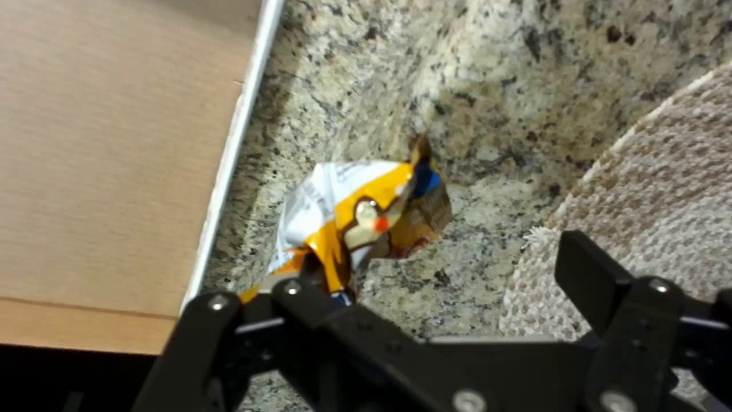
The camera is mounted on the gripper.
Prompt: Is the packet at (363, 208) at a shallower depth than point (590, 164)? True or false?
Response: true

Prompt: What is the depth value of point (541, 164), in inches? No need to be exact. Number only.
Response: 10

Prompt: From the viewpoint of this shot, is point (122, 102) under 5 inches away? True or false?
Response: false

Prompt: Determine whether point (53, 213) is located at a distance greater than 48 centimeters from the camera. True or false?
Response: false

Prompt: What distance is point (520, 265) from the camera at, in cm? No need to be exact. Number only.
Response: 29

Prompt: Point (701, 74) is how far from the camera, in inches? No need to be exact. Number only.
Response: 9

